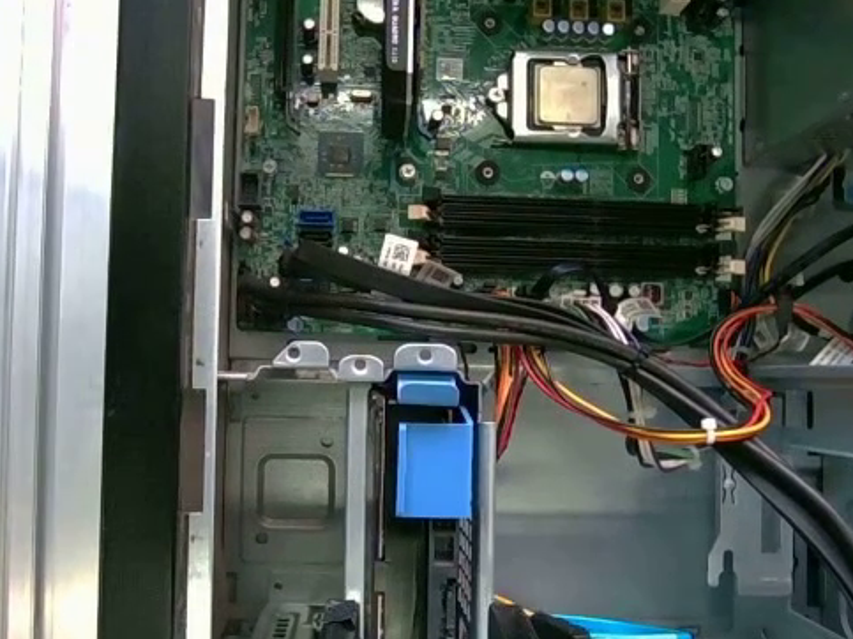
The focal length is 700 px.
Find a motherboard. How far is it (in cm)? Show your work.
Location: (488, 106)
Edges: (241, 111), (737, 132)
Size in the image = sqrt((737 - 241)^2 + (132 - 111)^2) = 496 px
Actual size ≈ 24.8 cm
Depth = focal length * actual size / size in the image = 700 * 24.8 / 496 = 35.0 cm
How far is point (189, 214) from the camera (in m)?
0.182
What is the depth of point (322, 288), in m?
0.293
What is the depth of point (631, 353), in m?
0.280
